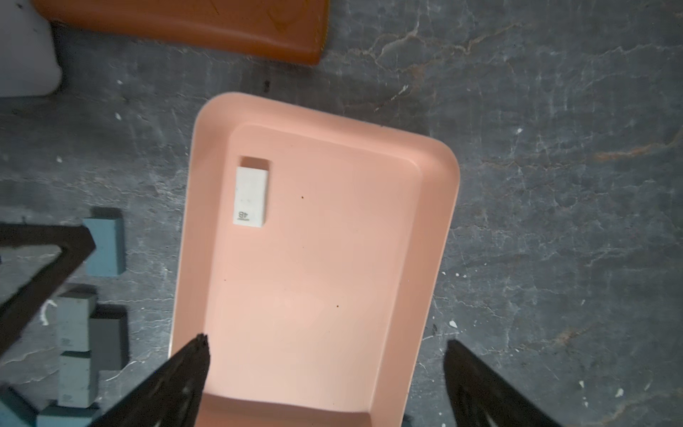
Forward gap along the approach axis between gripper tips and the blue eraser near (x=105, y=263)? I need it in millimetres. A rough figure will do. Answer: approx. 93 millimetres
Break down the path from the hand to the white eraser near (x=252, y=178) into its three gripper-frame parts. I need it in millimetres. A rough figure will do. Answer: left 64 millimetres; up 25 millimetres; forward 123 millimetres
Checking alignment with the blue eraser near (x=105, y=263): does the arm go left or right? Answer: left
